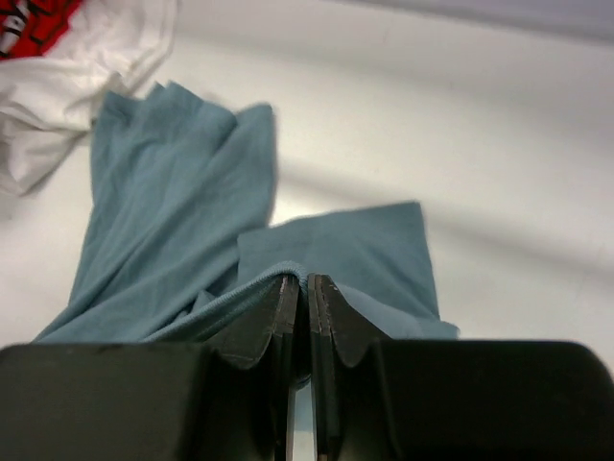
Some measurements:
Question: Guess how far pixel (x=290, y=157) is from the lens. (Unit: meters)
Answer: 0.416 m.

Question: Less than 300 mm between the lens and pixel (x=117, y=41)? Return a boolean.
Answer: false

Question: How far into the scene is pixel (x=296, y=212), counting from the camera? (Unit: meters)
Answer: Around 0.393 m.

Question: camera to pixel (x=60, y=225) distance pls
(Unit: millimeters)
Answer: 437 mm or so.

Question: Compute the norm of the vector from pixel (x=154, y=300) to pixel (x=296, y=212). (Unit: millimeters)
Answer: I'd say 160 mm.

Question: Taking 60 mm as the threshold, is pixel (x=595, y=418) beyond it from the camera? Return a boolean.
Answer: false

